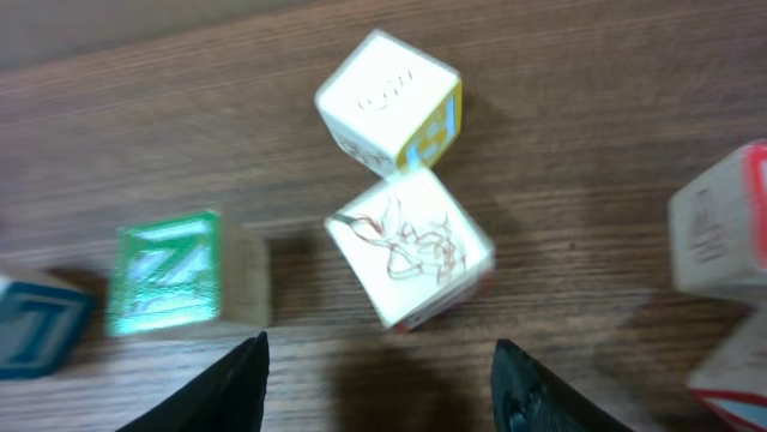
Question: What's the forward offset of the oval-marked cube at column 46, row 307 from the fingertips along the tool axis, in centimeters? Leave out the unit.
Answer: 2.6

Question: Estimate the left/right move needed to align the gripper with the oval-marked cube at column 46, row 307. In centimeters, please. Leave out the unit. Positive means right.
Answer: -10.5

